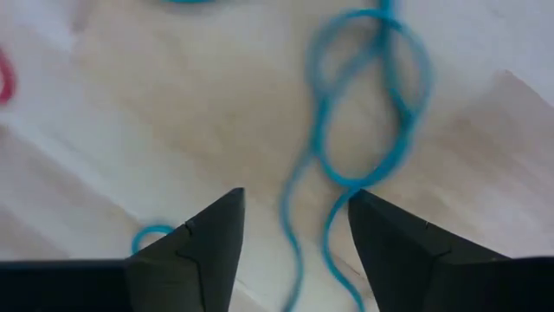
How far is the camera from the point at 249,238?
118 millimetres

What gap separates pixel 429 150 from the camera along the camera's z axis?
0.308 ft

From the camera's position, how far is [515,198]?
9.5cm

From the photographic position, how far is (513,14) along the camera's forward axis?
7.8cm

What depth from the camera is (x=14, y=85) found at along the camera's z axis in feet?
0.365

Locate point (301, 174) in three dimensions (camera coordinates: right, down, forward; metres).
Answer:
(0.010, 0.007, 0.104)

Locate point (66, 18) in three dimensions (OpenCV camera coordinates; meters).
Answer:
(-0.074, -0.048, 0.099)

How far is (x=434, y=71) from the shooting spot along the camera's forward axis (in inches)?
3.37

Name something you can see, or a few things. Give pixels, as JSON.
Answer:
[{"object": "blue rubber band", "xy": [363, 113]}]

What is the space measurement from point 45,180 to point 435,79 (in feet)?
0.532

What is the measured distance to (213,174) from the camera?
0.111m

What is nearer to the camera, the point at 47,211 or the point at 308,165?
the point at 308,165

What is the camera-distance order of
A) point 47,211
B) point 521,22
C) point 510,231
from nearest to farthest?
point 521,22
point 510,231
point 47,211

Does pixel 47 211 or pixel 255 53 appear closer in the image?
pixel 255 53

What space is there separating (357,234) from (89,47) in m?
0.117

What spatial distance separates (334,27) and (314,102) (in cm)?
2.4

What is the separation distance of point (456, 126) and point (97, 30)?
0.415 ft

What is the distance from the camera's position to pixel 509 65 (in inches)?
3.22
